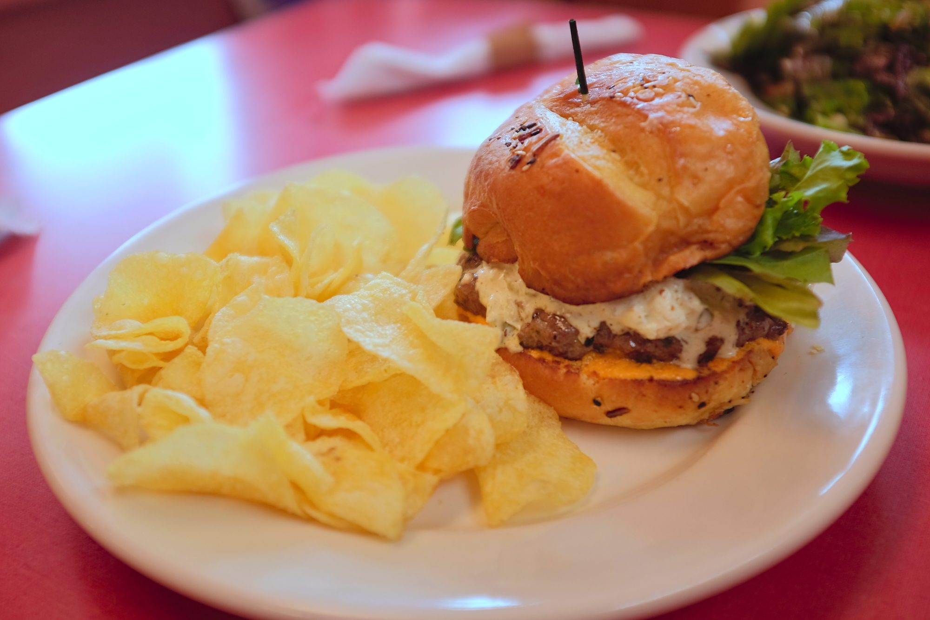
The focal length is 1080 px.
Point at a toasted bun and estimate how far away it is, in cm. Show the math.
Position in the image: (619, 180)
Endpoints: (466, 230), (759, 132)
Size in the image = √((759 − 466)² + (230 − 132)²) = 309 px
True size ≈ 9.4 cm
Depth = focal length × true size / size in the image = 1080 × 9.4 / 309 = 32.9 cm
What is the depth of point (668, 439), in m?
0.346
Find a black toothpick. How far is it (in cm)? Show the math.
Position in the image: (578, 60)
Endpoints: (572, 20), (585, 98)
Size in the image = √((585 − 572)² + (98 − 20)²) = 79 px
True size ≈ 2.6 cm
Depth = focal length × true size / size in the image = 1080 × 2.6 / 79 = 35.5 cm
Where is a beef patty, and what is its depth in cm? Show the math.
Position in the image: (605, 339)
Endpoints: (457, 303), (781, 333)
Size in the image = √((781 − 457)² + (333 − 303)²) = 325 px
True size ≈ 10.4 cm
Depth = focal length × true size / size in the image = 1080 × 10.4 / 325 = 34.6 cm
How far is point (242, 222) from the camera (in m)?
0.404
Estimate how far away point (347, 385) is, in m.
0.336
